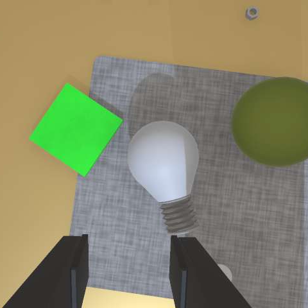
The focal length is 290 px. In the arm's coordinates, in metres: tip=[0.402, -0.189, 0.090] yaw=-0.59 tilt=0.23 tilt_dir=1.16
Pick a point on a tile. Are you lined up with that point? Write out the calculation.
Tile: at (76, 129)
Spot straight below the gripper: (136, 201)
Error right in the picture ≈ -0.053 m
Error up in the picture ≈ 0.061 m
Picture right, in the arm's axes = (cos(yaw), sin(yaw)) = (cos(-0.59), sin(-0.59)) = (0.831, -0.556)
Picture up, in the arm's axes = (-sin(yaw), cos(yaw)) = (0.556, 0.831)
Move = error right × picture right + error up × picture up = -0.053 × (0.831, -0.556) + 0.061 × (0.556, 0.831) = (-0.010, 0.080) m
Goal = tip + move = (0.402, -0.189) + (-0.010, 0.080) = (0.392, -0.109) m
Distance to move = √((-0.010)² + 0.080²) = 0.081 m
Lined up (within 0.02 m)? 0.081 ≥ 0.02, so no
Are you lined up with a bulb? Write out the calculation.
Bulb: at (167, 171)
Spot straight below the gripper: (136, 201)
Error right in the picture ≈ 0.021 m
Error up in the picture ≈ 0.028 m
Picture right, in the arm's axes = (cos(yaw), sin(yaw)) = (cos(-0.59), sin(-0.59)) = (0.831, -0.556)
Picture up, in the arm's axes = (-sin(yaw), cos(yaw)) = (0.556, 0.831)
Move = error right × picture right + error up × picture up = 0.021 × (0.831, -0.556) + 0.028 × (0.556, 0.831) = (0.033, 0.012) m
Goal = tip + move = (0.402, -0.189) + (0.033, 0.012) = (0.435, -0.177) m
Distance to move = √(0.033² + 0.012²) = 0.035 m
Lined up (within 0.02 m)? 0.035 ≥ 0.02, so no
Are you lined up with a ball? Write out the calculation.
Ball: at (280, 122)
Spot straight below the gripper: (136, 201)
Error right in the picture ≈ 0.093 m
Error up in the picture ≈ 0.061 m
Picture right, in the arm's axes = (cos(yaw), sin(yaw)) = (cos(-0.59), sin(-0.59)) = (0.831, -0.556)
Picture up, in the arm's axes = (-sin(yaw), cos(yaw)) = (0.556, 0.831)
Move = error right × picture right + error up × picture up = 0.093 × (0.831, -0.556) + 0.061 × (0.556, 0.831) = (0.111, -0.001) m
Goal = tip + move = (0.402, -0.189) + (0.111, -0.001) = (0.513, -0.190) m
Distance to move = √(0.111² + (-0.001)²) = 0.111 m
Lined up (within 0.02 m)? 0.111 ≥ 0.02, so no
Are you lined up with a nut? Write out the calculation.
Nut: at (253, 10)
Spot straight below the gripper: (136, 201)
Error right in the picture ≈ 0.099 m
Error up in the picture ≈ 0.170 m
Picture right, in the arm's axes = (cos(yaw), sin(yaw)) = (cos(-0.59), sin(-0.59)) = (0.831, -0.556)
Picture up, in the arm's axes = (-sin(yaw), cos(yaw)) = (0.556, 0.831)
Move = error right × picture right + error up × picture up = 0.099 × (0.831, -0.556) + 0.170 × (0.556, 0.831) = (0.177, 0.086) m
Goal = tip + move = (0.402, -0.189) + (0.177, 0.086) = (0.579, -0.103) m
Distance to move = √(0.177² + 0.086²) = 0.197 m
Lined up (within 0.02 m)? 0.197 ≥ 0.02, so no
